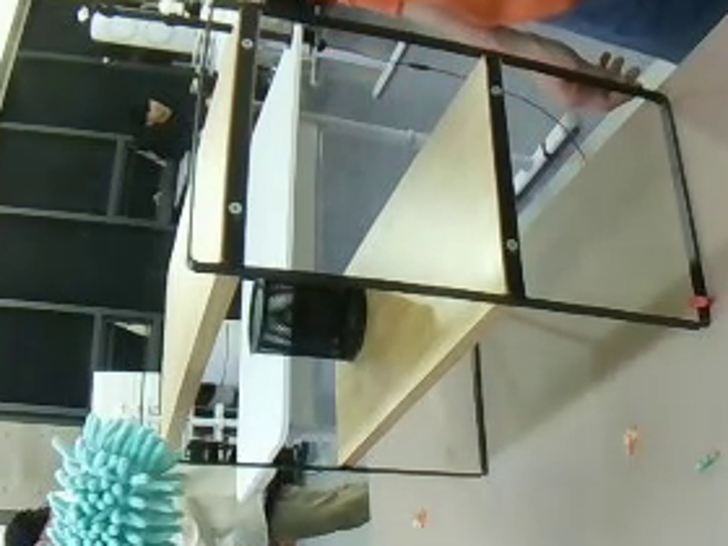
Input: Pixel [53, 315] from pixel [157, 240], distance?
1) 1.9 m 2) 1.4 m 3) 1.0 m 4) 0.7 m
Output: 3) 1.0 m
Input: How far does the camera sit from pixel [295, 438]?
1) 1.0 m 2) 2.2 m 3) 4.8 m 4) 0.5 m
Output: 2) 2.2 m
Input: Give me the range from the camera to pixel [123, 349].
1) 2.8 m 2) 4.3 m 3) 6.6 m
Output: 3) 6.6 m
Input: Please report the distance between the lens and pixel [646, 261].
1) 0.7 m 2) 0.5 m 3) 0.2 m 4) 0.3 m
Output: 1) 0.7 m
Input: What distance separates pixel [362, 71] from the camera?
1) 1.4 m 2) 4.5 m 3) 0.8 m 4) 2.5 m
Output: 2) 4.5 m
Input: From where this photo was taken, how far away is pixel [157, 240]?
1) 3.3 m 2) 14.5 m 3) 7.0 m
Output: 3) 7.0 m
Input: Range to pixel [175, 61]?
1) 4.8 m 2) 7.5 m 3) 18.3 m 4) 11.7 m
Output: 2) 7.5 m
Input: the depth at pixel [53, 315]?
1) 3.6 m 2) 6.5 m
Output: 2) 6.5 m
